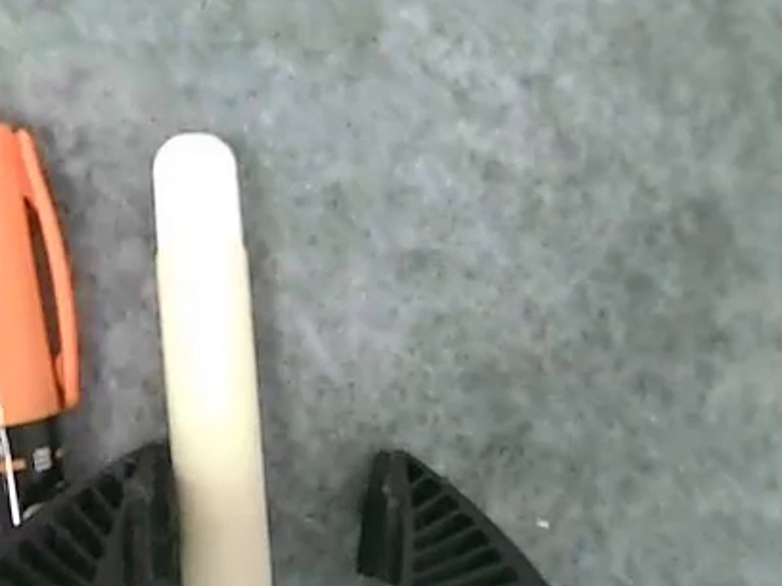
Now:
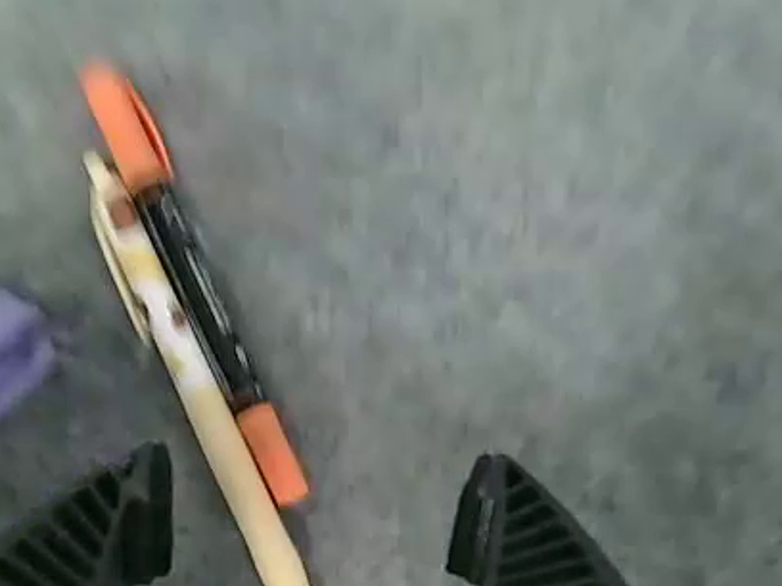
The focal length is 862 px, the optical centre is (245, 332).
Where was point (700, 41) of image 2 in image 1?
out of view
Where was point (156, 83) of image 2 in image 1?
[65, 163]
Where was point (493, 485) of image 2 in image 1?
on the gripper
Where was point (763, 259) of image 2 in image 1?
out of view
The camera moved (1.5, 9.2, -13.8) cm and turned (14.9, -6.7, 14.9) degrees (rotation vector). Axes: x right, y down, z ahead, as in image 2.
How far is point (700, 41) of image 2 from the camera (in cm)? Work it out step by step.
Same point in image 1: out of view, so can't triangulate
Depth: about 25.8 cm
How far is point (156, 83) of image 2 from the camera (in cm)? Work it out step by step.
Same point in image 1: (65, 163)
Lens distortion: small
With the camera's turn undone = (65, 163) rotated by (-14.9, 6.7, -14.9) degrees = (161, 426)
Disparity in y = 426 - 83 = 343 px
Pixels from centre = 426 - 332 = 94 px
Depth = (focal length * move down - pixels from centre * move ahead) / disparity = (862 * 9.2 - 94 * (-13.8)) / 343 = (7930.4 - (-1297.2)) / 343 = 9227.6 / 343 = 26.9 cm
